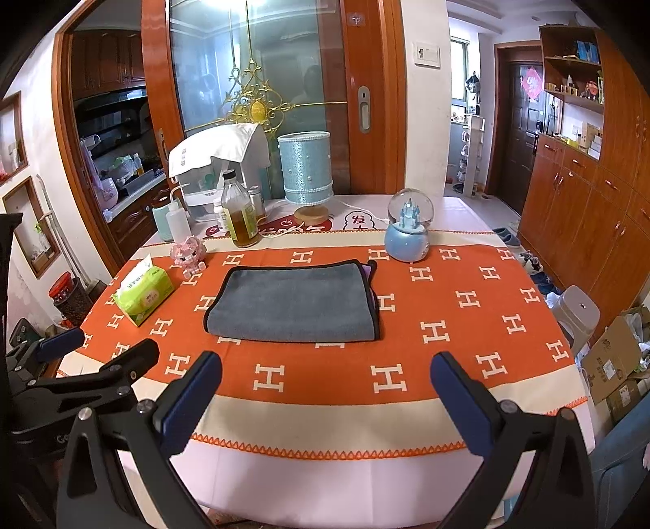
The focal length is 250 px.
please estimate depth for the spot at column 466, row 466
Depth: 211 millimeters.
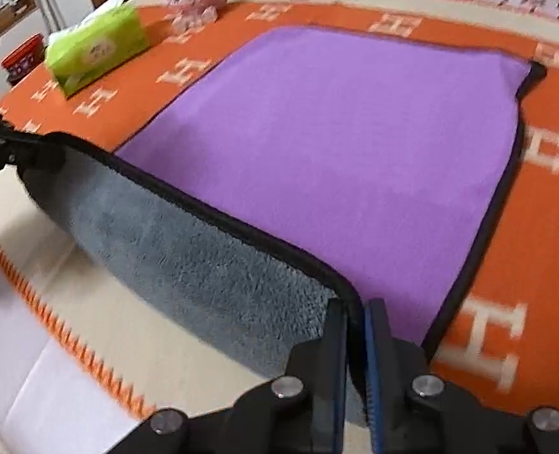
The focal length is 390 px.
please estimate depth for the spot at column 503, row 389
Depth: 146 millimeters.
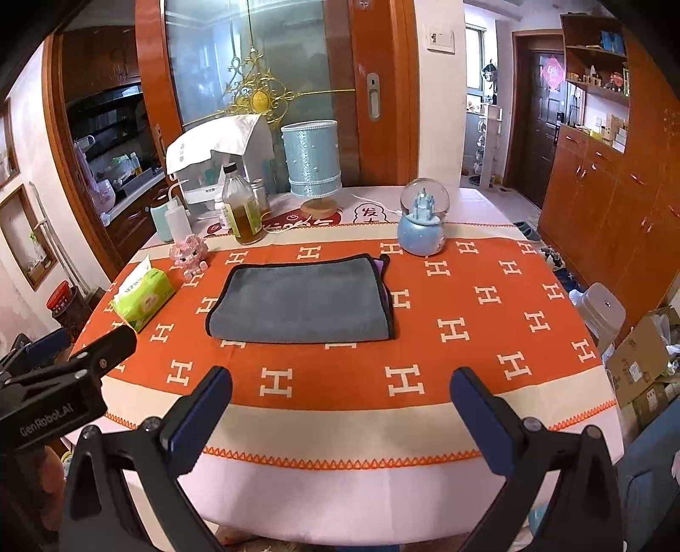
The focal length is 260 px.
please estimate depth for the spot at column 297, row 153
Depth: 541 millimeters.
